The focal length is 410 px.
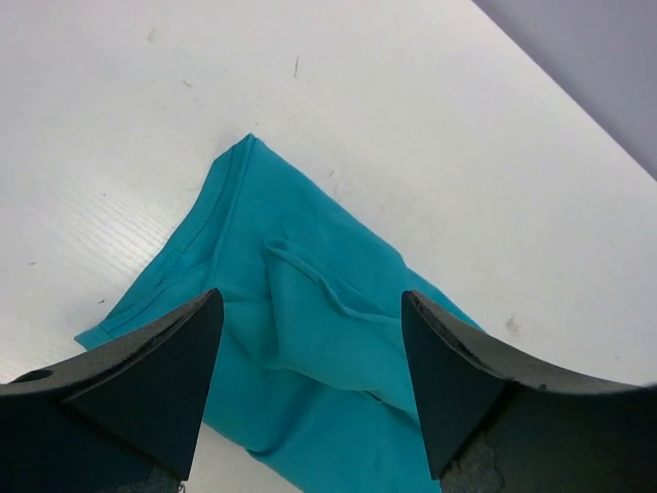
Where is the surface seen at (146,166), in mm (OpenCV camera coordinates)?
(-124, -58, 276)

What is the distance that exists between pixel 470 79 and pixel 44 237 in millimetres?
377

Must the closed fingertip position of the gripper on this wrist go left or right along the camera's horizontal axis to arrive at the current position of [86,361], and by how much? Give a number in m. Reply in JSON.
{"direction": "left", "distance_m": 0.045}

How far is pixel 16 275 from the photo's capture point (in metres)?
0.243

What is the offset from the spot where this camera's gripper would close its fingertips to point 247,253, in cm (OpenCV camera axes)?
(-4.8, -1.6, 12.6)

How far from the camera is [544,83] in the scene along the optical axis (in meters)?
0.419

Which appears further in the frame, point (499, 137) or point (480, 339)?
point (499, 137)

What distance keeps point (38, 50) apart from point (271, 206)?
0.596ft

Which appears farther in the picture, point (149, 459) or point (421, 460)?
point (421, 460)

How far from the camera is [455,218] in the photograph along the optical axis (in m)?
0.361

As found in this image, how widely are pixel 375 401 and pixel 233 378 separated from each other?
0.346 ft

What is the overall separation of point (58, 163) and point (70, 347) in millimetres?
117

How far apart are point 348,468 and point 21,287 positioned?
0.243m

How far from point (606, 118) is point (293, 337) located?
42.4 centimetres

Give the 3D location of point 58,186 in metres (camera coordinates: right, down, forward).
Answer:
(-0.172, -0.041, 0.256)

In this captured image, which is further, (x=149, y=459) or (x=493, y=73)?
(x=493, y=73)

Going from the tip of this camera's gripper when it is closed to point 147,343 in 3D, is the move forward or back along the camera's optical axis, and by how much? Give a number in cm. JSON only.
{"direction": "back", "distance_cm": 5.6}

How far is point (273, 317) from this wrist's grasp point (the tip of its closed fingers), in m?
0.130

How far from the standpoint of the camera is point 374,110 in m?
0.344

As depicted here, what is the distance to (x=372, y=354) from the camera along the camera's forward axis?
0.942ft

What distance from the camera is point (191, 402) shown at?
115mm

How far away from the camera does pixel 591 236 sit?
1.373 ft

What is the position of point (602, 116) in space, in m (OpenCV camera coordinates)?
(0.304, -0.148, 0.440)

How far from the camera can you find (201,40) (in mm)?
299

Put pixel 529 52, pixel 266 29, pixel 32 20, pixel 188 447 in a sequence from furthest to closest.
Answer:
pixel 529 52
pixel 266 29
pixel 32 20
pixel 188 447

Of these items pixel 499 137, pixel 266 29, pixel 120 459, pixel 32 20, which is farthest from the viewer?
pixel 499 137

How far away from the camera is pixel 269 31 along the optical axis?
31.9cm
